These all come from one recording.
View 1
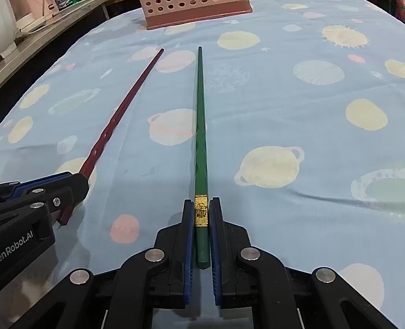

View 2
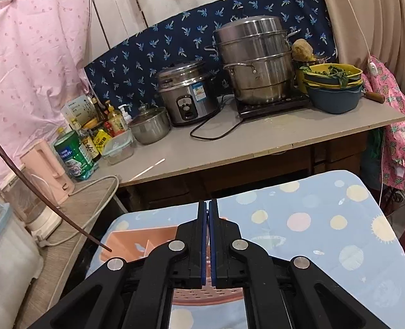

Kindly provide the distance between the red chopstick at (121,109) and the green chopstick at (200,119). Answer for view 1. 8.4 centimeters
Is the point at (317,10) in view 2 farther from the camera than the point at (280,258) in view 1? yes
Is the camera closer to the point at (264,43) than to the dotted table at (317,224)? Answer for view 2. no
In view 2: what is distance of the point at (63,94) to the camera 85.1 centimeters
